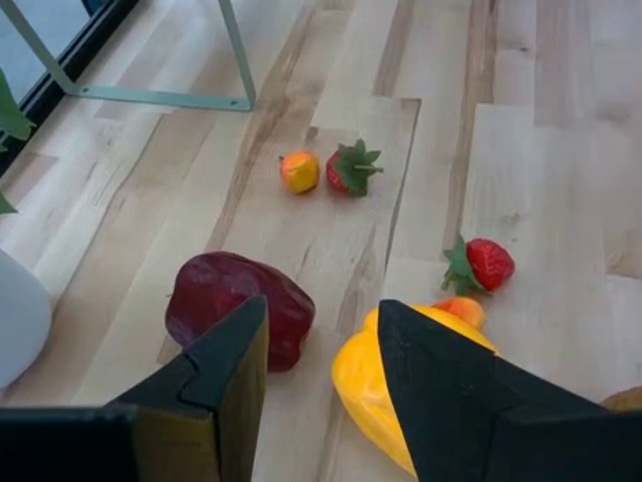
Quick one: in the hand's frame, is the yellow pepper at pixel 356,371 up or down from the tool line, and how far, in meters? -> 0.074 meters down
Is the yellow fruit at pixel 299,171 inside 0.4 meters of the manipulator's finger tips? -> Yep
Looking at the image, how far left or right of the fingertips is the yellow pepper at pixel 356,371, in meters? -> 0.024 meters right
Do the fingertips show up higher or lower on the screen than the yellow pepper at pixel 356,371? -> Higher
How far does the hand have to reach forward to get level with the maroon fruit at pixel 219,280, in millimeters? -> Roughly 124 millimeters
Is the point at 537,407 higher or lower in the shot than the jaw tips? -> Lower
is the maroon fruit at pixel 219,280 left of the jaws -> Yep
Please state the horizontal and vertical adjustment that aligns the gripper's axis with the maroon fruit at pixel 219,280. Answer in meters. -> 0.045 meters left, 0.049 meters down
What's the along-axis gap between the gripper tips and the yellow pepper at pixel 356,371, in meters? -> Roughly 0.078 meters
